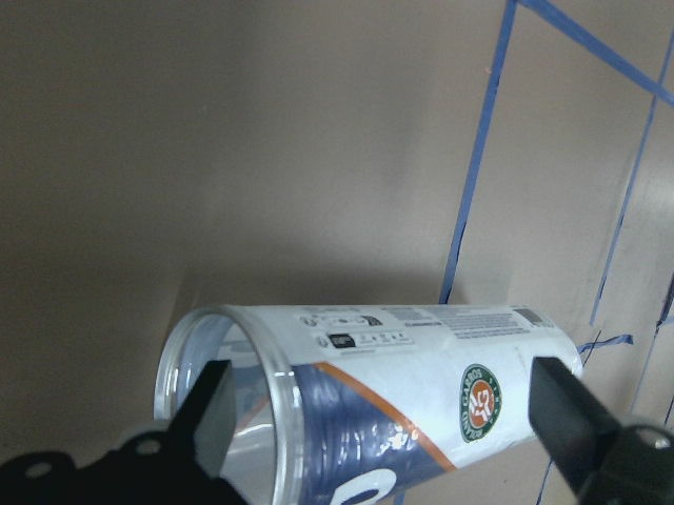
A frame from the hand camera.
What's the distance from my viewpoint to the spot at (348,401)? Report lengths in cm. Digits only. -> 15.0
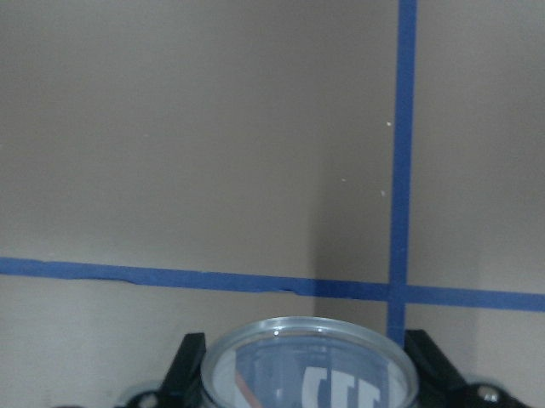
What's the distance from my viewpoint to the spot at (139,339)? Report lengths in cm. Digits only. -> 22.2
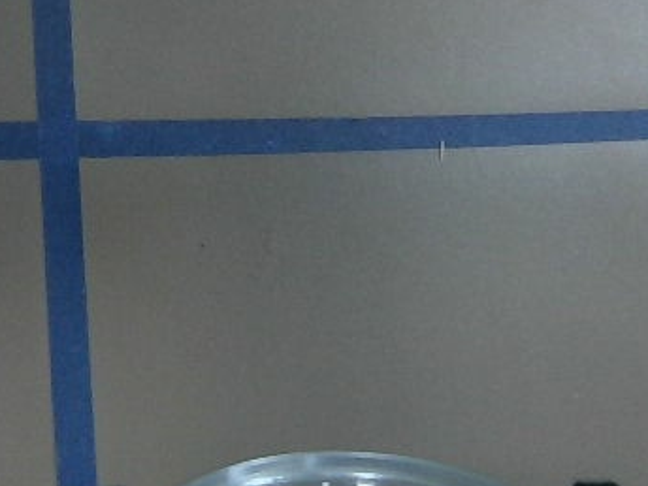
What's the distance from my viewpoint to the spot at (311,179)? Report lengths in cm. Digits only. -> 24.4
